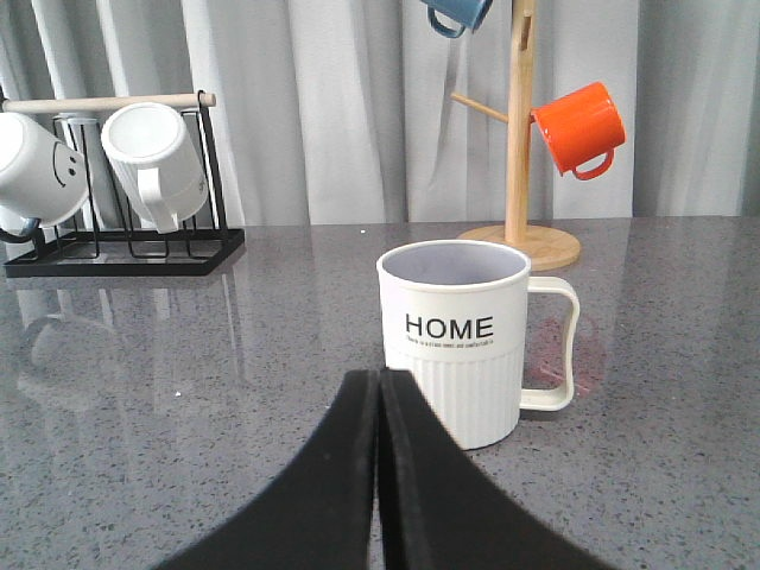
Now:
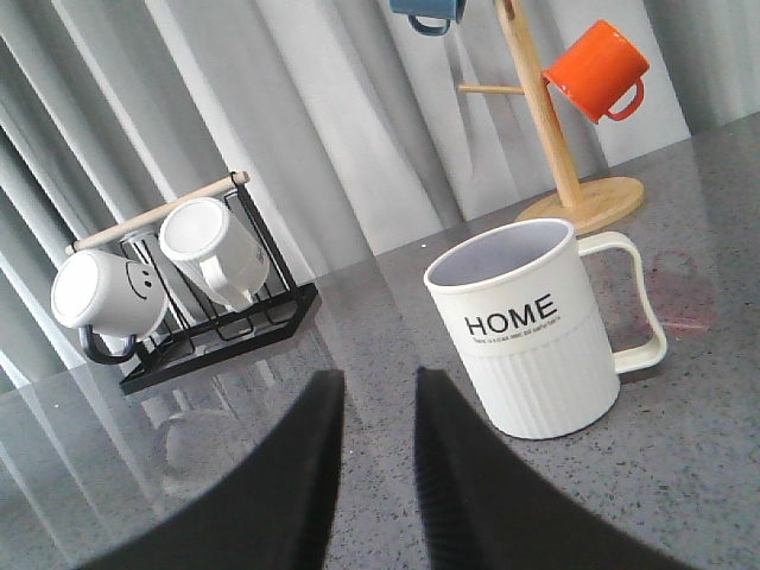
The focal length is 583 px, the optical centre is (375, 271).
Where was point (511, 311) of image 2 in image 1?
[452, 321]
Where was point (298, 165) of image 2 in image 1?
[266, 109]
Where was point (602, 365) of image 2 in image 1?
[512, 396]
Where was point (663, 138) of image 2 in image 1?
[607, 209]
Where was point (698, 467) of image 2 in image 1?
[571, 513]
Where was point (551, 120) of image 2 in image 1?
[523, 157]
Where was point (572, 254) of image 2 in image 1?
[523, 288]
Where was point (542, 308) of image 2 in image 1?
[481, 327]
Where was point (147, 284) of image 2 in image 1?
[71, 172]
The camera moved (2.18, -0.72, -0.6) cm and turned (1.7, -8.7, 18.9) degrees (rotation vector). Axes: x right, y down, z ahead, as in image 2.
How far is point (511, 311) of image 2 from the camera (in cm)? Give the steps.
In image 1: (452, 321)
Lens distortion: small
With the camera's turn undone = (452, 321) rotated by (-1.7, 8.7, -18.9) degrees = (559, 297)
Parallax in x = 559 - 511 = 48 px
Pixels from centre = 559 - 375 = 184 px
Depth = (focal length * move right - pixels from centre * move ahead) / parallax = (583 * 2.18 - 184 * (-0.6)) / 48 = (1270.94 - (-110.4)) / 48 = 1381.34 / 48 = 28.8 cm
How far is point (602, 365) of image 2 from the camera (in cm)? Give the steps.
In image 1: (512, 396)
Lens distortion: small
With the camera's turn undone = (512, 396) rotated by (-1.7, 8.7, -18.9) degrees = (648, 352)
Parallax in x = 648 - 602 = 46 px
Pixels from centre = 648 - 375 = 273 px
Depth = (focal length * move right - pixels from centre * move ahead) / parallax = (583 * 2.18 - 273 * (-0.6)) / 46 = (1270.94 - (-163.8)) / 46 = 1434.74 / 46 = 31.2 cm
